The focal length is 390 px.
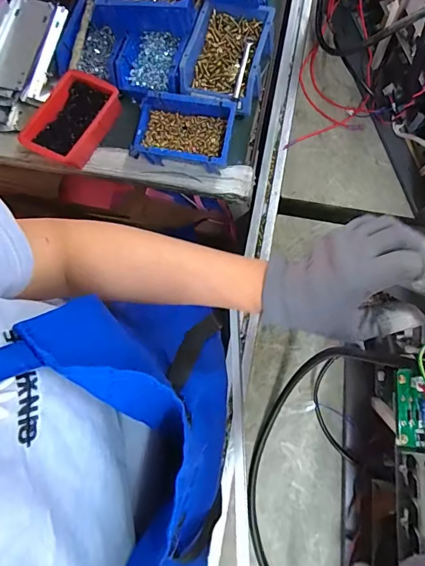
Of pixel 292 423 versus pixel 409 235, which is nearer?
pixel 409 235

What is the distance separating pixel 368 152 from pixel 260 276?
401 mm

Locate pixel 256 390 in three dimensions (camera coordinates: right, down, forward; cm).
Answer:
(7.2, 13.7, 62.8)

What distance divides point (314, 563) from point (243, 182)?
1.702 ft

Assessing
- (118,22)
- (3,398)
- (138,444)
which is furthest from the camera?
(118,22)

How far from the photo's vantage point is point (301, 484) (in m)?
0.615

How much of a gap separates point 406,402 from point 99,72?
65.3 cm

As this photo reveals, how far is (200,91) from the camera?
0.590m

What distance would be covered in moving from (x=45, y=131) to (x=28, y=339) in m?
0.501

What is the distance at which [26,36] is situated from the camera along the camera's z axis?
640 mm

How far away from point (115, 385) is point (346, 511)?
0.479m

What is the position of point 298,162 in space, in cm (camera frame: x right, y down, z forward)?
(14.9, -21.3, 62.6)

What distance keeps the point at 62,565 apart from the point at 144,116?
0.539 meters

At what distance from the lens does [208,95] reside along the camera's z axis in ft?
1.904

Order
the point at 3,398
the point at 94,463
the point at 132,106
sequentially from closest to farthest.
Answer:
the point at 3,398 < the point at 94,463 < the point at 132,106

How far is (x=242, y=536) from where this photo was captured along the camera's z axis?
62.3 cm

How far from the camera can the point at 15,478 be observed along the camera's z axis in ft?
0.754

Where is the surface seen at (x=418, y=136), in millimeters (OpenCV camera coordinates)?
(329, -233, 544)

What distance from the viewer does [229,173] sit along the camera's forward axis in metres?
0.618

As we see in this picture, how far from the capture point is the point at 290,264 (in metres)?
0.356

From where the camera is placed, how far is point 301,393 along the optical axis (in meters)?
0.621

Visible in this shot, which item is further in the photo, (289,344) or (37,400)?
(289,344)

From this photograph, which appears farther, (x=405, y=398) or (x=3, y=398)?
(x=405, y=398)
